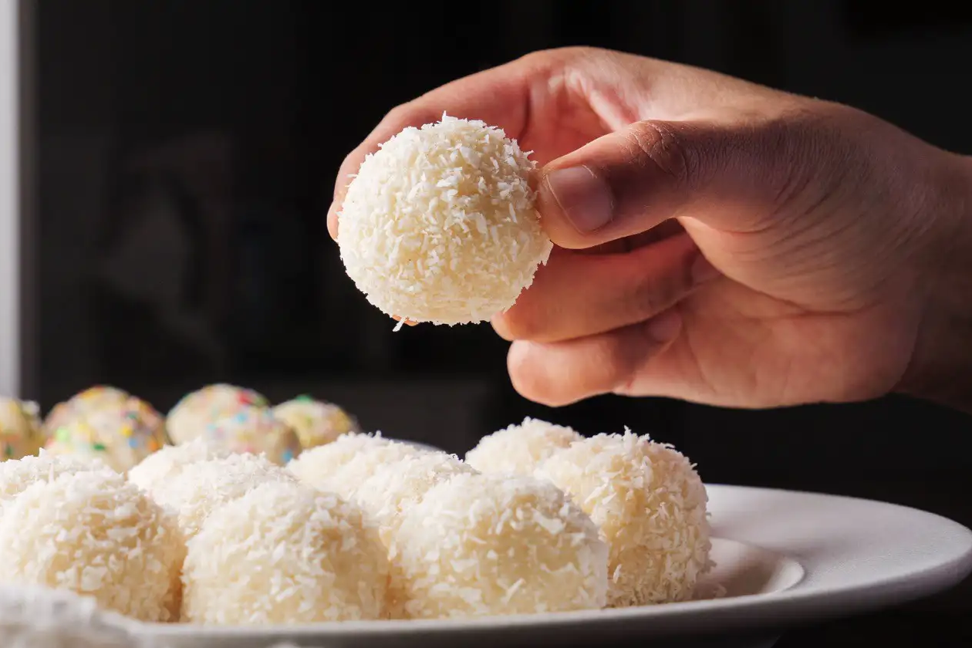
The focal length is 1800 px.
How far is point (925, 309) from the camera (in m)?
0.52
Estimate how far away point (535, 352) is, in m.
0.55
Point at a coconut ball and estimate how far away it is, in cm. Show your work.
Position in the image: (497, 550)
Endpoints: (396, 550), (606, 550)
Span in pixels = 606 − 396 = 210 px
True span ≈ 3.8 cm
Distance from the camera = focal length × true span / span in pixels = 1800 × 3.8 / 210 = 32.6 cm
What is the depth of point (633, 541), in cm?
36.8
